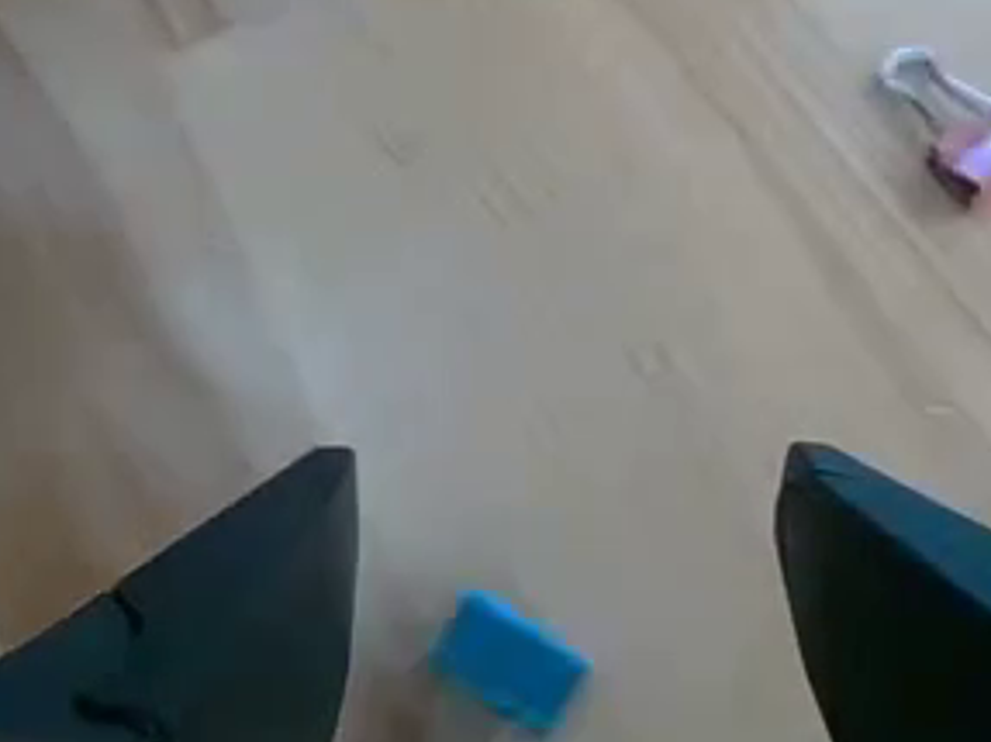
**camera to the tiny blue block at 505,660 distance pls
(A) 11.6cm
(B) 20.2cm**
(A)

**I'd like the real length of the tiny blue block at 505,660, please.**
1.5cm.

